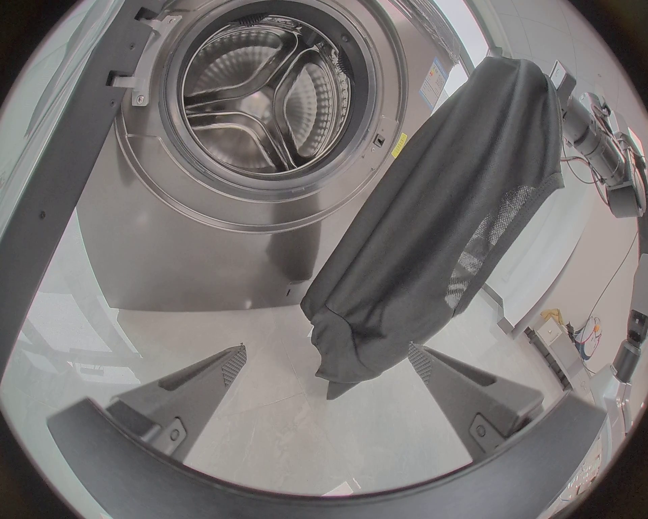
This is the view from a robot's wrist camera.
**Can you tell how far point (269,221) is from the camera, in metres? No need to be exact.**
That's 0.30 metres.

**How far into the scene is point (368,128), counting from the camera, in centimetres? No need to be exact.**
About 27 centimetres from the camera.

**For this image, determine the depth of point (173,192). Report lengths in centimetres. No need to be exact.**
It's roughly 20 centimetres from the lens.

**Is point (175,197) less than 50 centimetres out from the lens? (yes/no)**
Yes

